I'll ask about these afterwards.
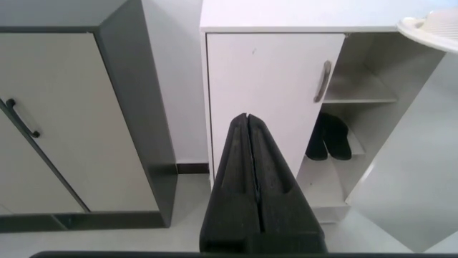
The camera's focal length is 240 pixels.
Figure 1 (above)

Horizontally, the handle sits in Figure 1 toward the right.
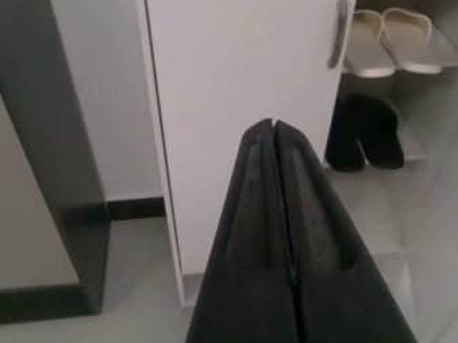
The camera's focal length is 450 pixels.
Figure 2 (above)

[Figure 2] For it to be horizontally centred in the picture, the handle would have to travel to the left.
